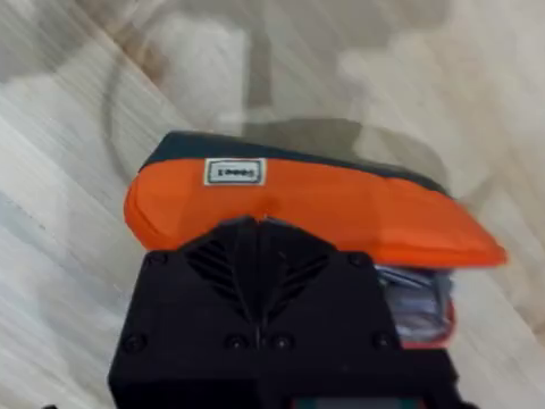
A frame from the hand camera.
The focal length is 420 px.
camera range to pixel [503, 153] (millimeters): 304
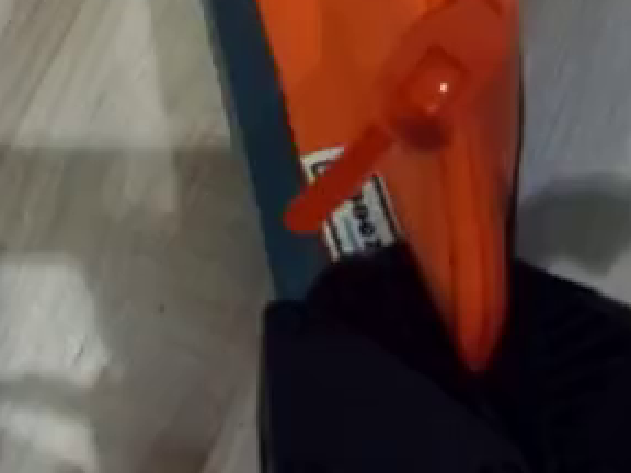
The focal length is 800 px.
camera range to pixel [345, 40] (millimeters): 180
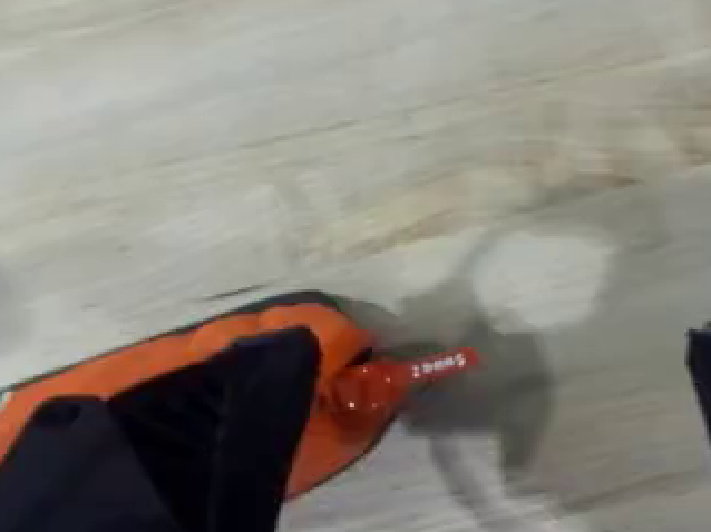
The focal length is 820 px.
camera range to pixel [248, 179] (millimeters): 397
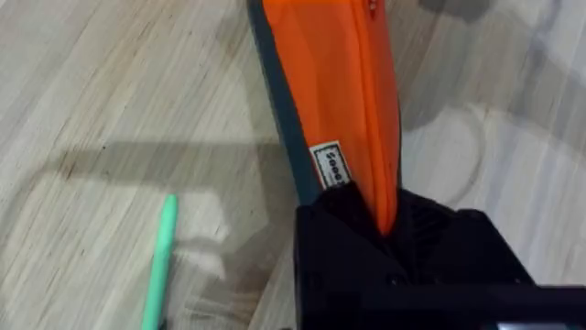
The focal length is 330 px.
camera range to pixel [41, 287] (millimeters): 201
